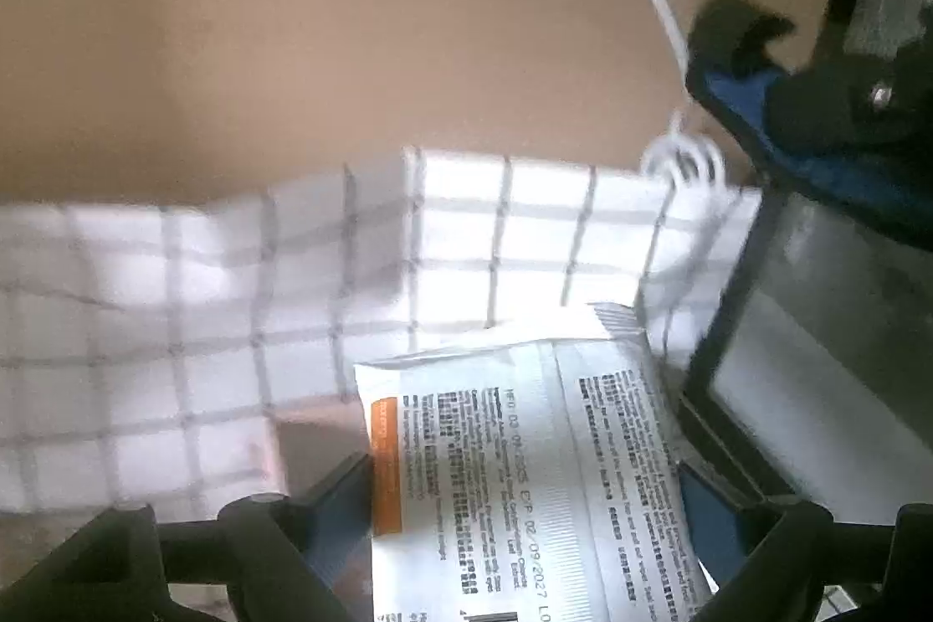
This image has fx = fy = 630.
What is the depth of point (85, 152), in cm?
24.8
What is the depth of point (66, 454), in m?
0.25
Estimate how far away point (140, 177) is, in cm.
26.9
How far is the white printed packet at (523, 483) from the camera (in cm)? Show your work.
Real size ~ 6.6 cm
Opposite edges: (373, 494), (678, 472)
Size in the image = sqrt((678 - 373)**2 + (494 - 472)**2) = 306 px
Depth = focal length * real size / size in the image = 630 * 6.6 / 306 = 13.6 cm
